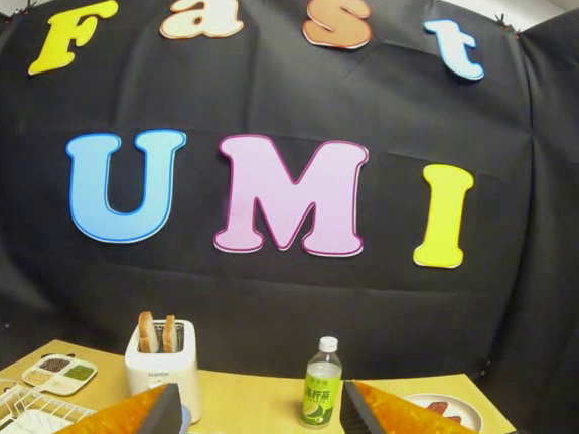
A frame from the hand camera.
### Taking the spot at pixel x=241, y=418 as the reference, how far behind it is the spot at pixel x=144, y=176 in depth in cm? Digits only.
21.4

### Quick one: depth of the spot at pixel x=108, y=311 in cm? Digits only.
70.3

### How far away does the spot at pixel x=378, y=236 sit from the point where this was shot in cm? Digits only.
76.0

### What's the camera's distance to the spot at pixel x=188, y=79 in cm? Digits only.
71.7

### What's the range from the camera to the spot at pixel x=512, y=316 in cm? Digits only.
80.4

### Find out if the spot at pixel x=218, y=218 is farther than 30 cm from the camera
yep

